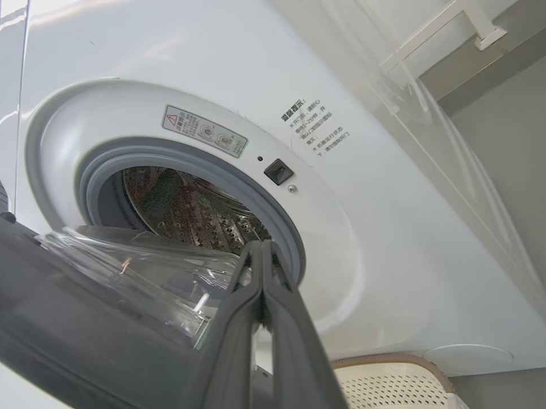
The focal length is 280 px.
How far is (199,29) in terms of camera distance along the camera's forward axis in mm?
199

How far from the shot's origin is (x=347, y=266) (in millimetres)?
329

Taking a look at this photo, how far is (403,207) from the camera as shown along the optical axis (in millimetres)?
248

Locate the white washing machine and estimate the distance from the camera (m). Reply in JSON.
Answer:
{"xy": [401, 256], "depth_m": 0.281}

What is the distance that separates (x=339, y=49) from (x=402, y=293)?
254 mm

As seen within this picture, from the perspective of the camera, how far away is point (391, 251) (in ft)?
0.921

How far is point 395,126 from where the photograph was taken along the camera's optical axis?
228 millimetres

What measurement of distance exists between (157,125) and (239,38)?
0.399 feet

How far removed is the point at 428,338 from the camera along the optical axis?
0.356m

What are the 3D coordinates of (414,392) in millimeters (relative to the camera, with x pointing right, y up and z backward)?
(206, -273, -391)

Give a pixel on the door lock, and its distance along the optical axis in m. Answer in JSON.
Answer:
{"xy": [278, 171], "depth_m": 0.275}

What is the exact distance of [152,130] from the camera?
0.276 metres

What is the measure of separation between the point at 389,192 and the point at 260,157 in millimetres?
119

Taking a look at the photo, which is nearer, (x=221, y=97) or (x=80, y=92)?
(x=221, y=97)

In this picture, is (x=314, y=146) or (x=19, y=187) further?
(x=19, y=187)

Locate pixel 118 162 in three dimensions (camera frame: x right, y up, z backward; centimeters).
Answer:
(-17.5, 4.8, -30.7)

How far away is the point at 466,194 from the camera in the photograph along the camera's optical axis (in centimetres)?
26.8

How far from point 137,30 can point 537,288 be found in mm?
439
